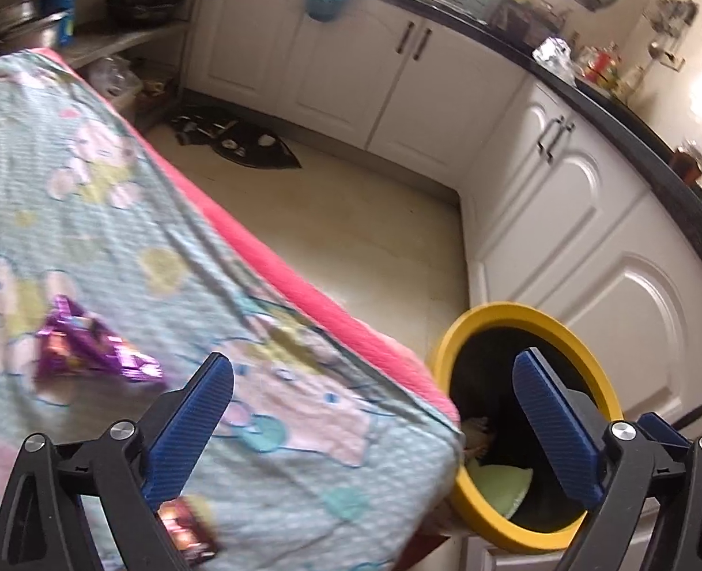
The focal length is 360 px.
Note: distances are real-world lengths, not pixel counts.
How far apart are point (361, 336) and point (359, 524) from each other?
0.375ft

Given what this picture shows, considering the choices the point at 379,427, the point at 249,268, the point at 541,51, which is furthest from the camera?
the point at 541,51

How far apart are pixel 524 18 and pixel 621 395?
1608mm

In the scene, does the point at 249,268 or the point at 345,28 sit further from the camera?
the point at 345,28

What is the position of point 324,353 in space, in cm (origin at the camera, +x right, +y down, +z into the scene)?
(-1.5, 3.9, 20.1)

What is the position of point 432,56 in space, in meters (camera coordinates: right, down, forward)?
(0.276, -0.790, 1.022)

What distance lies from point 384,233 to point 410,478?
1.102m

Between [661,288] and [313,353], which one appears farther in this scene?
[661,288]

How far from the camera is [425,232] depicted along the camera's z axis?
1.309m

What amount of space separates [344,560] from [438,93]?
132.4cm

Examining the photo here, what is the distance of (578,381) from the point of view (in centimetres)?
36.4

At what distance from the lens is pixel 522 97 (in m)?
1.005

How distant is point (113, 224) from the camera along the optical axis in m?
0.202

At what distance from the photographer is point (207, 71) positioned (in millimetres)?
1179

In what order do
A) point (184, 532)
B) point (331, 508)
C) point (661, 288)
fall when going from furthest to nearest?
point (661, 288), point (331, 508), point (184, 532)

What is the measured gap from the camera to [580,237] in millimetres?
581

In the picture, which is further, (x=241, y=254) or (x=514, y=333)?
(x=514, y=333)

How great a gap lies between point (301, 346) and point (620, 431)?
0.166m

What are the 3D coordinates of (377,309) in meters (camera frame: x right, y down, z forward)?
(0.076, 0.068, 1.016)

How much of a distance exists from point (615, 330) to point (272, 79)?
1.349 meters

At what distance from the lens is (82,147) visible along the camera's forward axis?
0.726 ft

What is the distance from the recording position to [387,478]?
0.167 meters

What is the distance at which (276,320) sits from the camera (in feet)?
0.670
